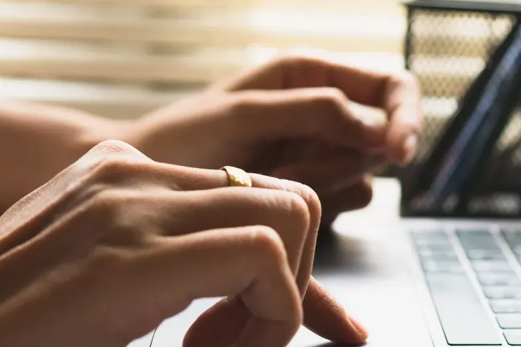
1. What distance is the black mesh pen holder from the camera at (cm)? Number only.
53.1
